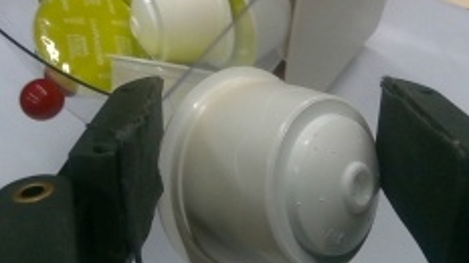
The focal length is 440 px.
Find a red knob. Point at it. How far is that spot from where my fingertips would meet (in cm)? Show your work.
Where the fingertips would meet: pixel (264, 104), depth ≈ 11.2 cm
Red knob: pixel (41, 100), depth ≈ 17.4 cm
Forward = object depth − fingertip depth = 17.4 − 11.2 = 6.2 cm
Right of the fingertips ≈ -8.3 cm
Down from the fingertips ≈ 0.2 cm
Total distance = √(forward² + right² + down²) = √(6.2² + (-8.3)² + 0.2²) = 10.4 cm
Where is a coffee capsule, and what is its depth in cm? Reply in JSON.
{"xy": [267, 174], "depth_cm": 7.5}
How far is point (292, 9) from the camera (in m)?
0.20
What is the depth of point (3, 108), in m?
0.33
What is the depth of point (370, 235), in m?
0.26
